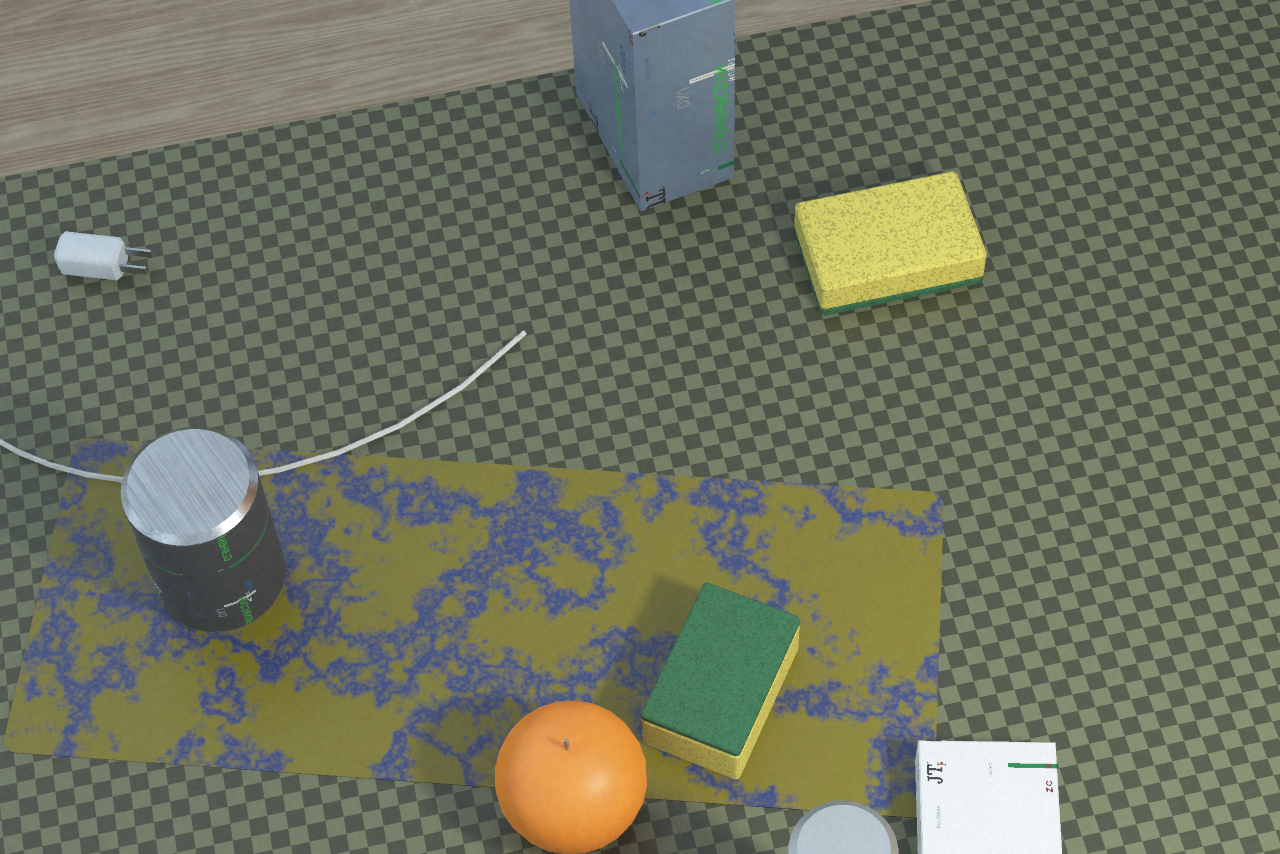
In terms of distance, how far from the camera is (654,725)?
1.375 m

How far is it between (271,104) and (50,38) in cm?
26.8

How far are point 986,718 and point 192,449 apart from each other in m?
0.458

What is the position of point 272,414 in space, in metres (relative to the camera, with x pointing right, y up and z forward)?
(-0.219, 0.007, 1.521)

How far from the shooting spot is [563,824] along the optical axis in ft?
4.323

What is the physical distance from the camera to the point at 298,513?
4.869 feet

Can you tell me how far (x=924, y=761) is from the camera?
1361 millimetres

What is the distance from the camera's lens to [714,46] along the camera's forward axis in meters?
1.486

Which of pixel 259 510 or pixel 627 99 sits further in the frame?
pixel 627 99

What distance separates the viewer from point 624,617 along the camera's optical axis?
4.734 feet

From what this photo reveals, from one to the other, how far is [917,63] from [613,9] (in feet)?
0.871

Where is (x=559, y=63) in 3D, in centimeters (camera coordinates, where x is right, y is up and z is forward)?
(-8.7, 39.2, 274.9)

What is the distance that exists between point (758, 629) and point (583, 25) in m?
0.401

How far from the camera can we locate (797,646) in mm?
1421

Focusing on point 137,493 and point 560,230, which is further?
point 560,230

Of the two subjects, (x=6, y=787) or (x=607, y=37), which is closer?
(x=6, y=787)

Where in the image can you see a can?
(204,528)

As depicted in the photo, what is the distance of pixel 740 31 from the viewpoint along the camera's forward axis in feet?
9.072

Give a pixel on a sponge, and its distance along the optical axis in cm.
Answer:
(889, 243), 153.7 cm
